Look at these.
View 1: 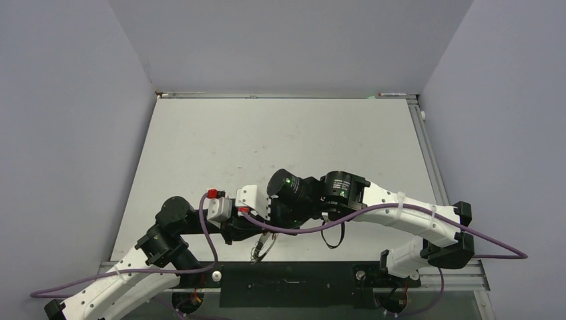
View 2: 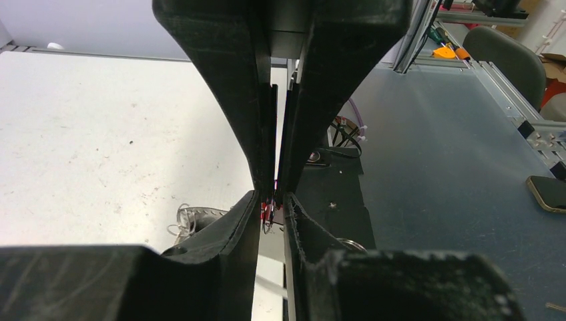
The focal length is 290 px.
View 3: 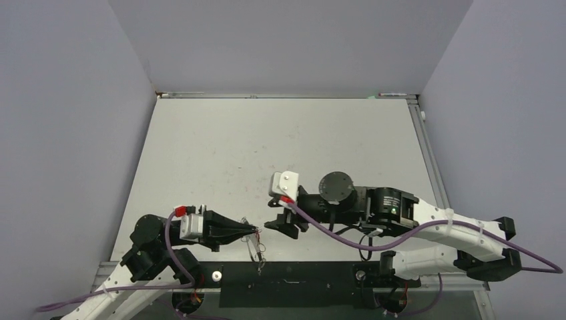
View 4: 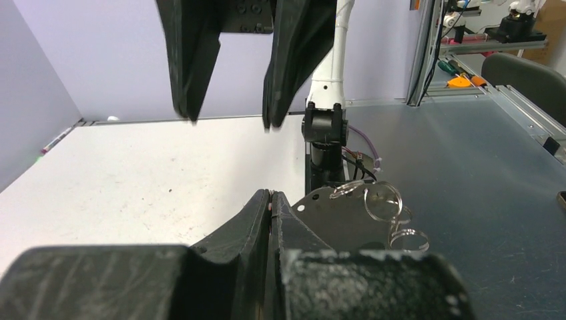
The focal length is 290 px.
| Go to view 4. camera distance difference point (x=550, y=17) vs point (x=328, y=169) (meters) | 1.52 |
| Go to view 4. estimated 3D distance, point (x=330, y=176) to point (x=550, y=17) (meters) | 2.64 |
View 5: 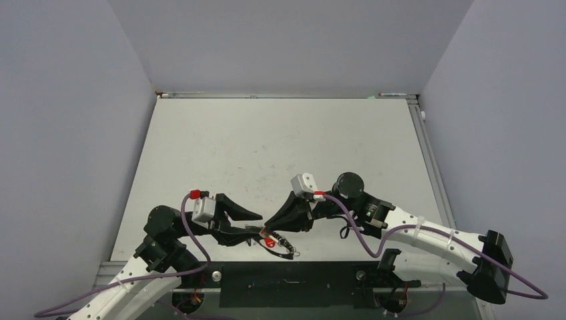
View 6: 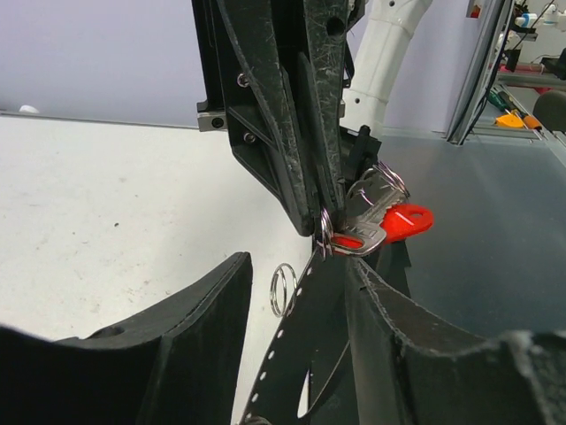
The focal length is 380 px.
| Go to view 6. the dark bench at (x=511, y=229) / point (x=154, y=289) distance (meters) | 0.54 |
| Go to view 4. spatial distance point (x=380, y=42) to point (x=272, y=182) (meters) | 0.46 |
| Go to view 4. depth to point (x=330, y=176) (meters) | 0.58 |
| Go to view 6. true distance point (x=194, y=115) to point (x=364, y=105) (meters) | 0.48 |
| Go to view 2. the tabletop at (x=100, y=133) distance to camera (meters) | 0.54 |
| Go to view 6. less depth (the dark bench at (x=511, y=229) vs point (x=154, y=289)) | point (x=154, y=289) |
